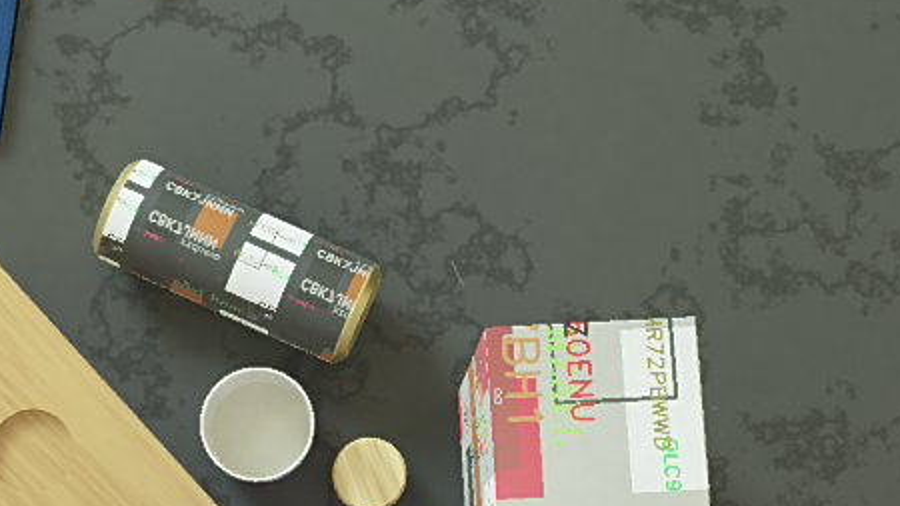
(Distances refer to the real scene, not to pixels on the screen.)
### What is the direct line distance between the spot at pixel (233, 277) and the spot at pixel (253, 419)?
approx. 0.078m

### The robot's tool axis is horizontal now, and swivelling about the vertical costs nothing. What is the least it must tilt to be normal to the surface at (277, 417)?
approx. 90°

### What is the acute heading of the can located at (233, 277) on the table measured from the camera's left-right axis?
approx. 24°

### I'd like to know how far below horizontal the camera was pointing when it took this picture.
approx. 79°

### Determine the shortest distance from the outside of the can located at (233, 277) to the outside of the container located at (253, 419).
approx. 0.016m

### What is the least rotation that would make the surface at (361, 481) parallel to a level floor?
approx. 0°

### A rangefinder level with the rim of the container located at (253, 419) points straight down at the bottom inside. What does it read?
approx. 0.035m

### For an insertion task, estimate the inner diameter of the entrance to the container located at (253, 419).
approx. 0.052m

